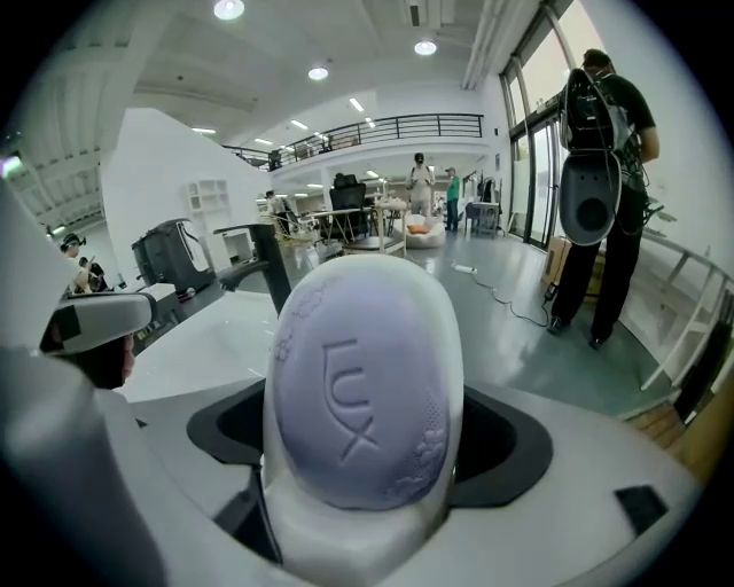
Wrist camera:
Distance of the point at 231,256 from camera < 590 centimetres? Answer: yes
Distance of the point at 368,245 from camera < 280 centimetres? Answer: yes
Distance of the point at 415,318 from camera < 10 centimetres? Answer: yes
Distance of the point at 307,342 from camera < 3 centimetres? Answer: no
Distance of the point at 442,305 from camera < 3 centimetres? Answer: no
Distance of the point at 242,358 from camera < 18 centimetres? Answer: no
